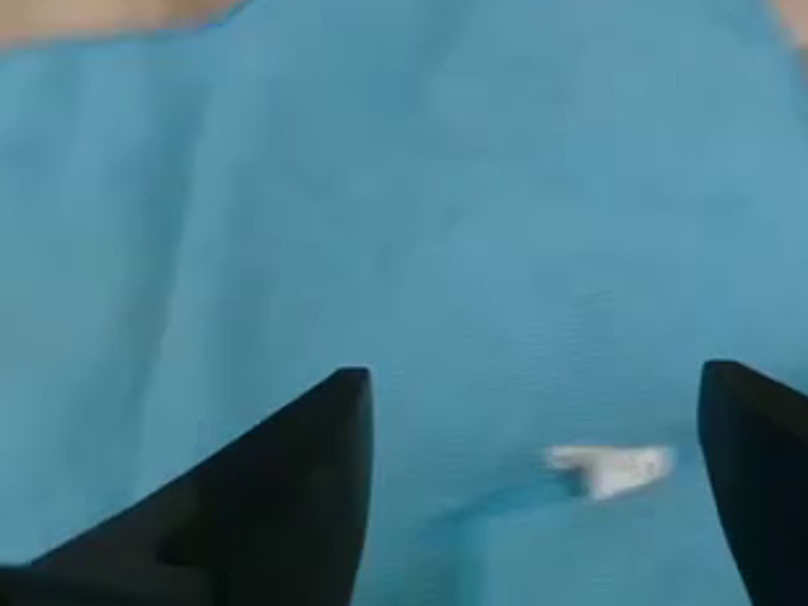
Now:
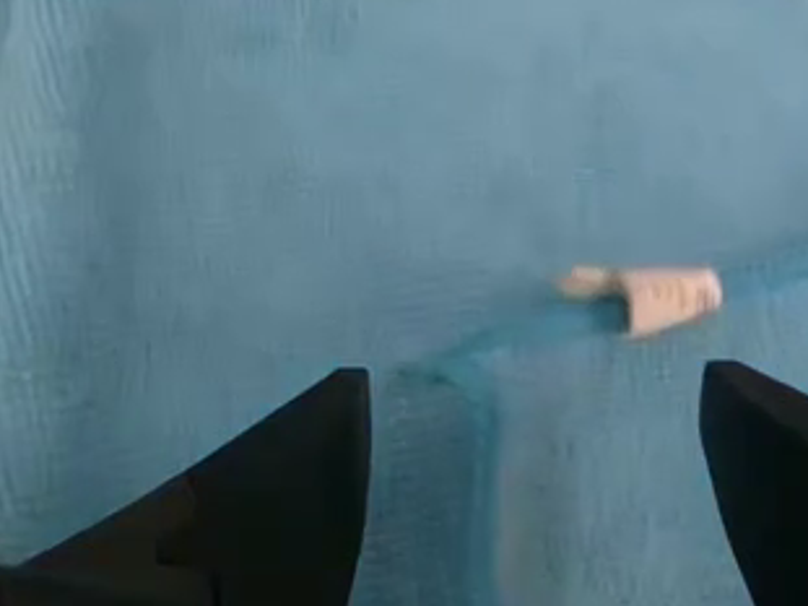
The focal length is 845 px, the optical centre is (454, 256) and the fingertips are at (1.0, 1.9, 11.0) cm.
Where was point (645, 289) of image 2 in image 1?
[609, 463]
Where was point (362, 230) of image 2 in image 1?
[399, 418]
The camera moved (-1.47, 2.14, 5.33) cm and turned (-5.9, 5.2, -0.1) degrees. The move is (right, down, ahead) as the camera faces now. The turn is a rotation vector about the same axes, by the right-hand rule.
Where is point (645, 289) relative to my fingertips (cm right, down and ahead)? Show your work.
In image 1: (609, 463)
Lens distortion: small
With the camera's turn undone = (609, 463) rotated by (5.9, -5.2, 0.1) degrees = (528, 371)
Disparity in x = 528 - 645 = -117 px
Pixels from centre = 528 - 454 = 74 px
Depth = (focal length × move right - pixels from centre × move ahead) / disparity = (845 × (-1.47) - 74 × 5.33) / (-117) = (-1242.15 - 394.42) / (-117) = -1636.57 / (-117) = 14.0 cm
Right of the camera = (x - centre x) × depth / focal length = (645 - 454) × 14.0 / 845 = 3.2 cm
Down from the camera = (y - centre y) × depth / focal length = (289 - 256) × 14.0 / 845 = 0.5 cm
Offset = (right, down, depth) - fingertips = (3.2, 0.5, 14.0) - (1.0, 1.9, 11.0) = (2.2, -1.4, 3.0) cm
If I closed now, would that point be between the fingertips? no
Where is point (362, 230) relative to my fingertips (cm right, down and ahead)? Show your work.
In image 1: (399, 418)
Lens distortion: small
With the camera's turn undone = (399, 418) rotated by (5.9, -5.2, 0.1) degrees = (322, 330)
Disparity in y = 330 - 230 = 100 px
Pixels from centre = 330 - 256 = 74 px
Depth = (focal length × move down - pixels from centre × move ahead) / disparity = (845 × 2.14 - 74 × 5.33) / 100 = (1808.3 - 394.42) / 100 = 1413.88 / 100 = 14.1 cm
Right of the camera = (x - centre x) × depth / focal length = (362 - 454) × 14.1 / 845 = -1.5 cm
Down from the camera = (y - centre y) × depth / focal length = (230 - 256) × 14.1 / 845 = -0.4 cm
Offset = (right, down, depth) - fingertips = (-1.5, -0.4, 14.1) - (1.0, 1.9, 11.0) = (-2.5, -2.3, 3.1) cm
If I closed now, would that point be between the fingertips? no
